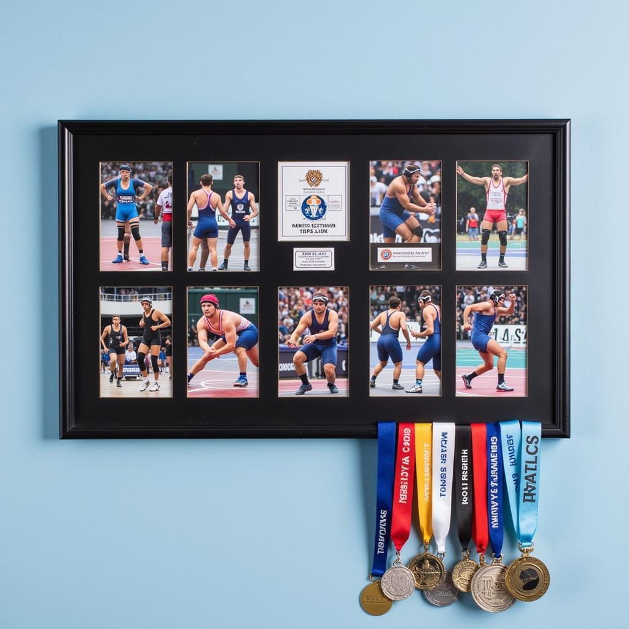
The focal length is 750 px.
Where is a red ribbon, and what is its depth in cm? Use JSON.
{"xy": [479, 487], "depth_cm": 110.3}
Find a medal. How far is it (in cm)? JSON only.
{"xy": [383, 519], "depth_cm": 110.2}
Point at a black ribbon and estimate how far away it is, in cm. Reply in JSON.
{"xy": [463, 483], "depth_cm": 110.8}
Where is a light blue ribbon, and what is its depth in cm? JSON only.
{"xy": [529, 481], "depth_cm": 110.2}
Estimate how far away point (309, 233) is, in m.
1.111
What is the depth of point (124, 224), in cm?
110.7
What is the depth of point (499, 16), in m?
1.119
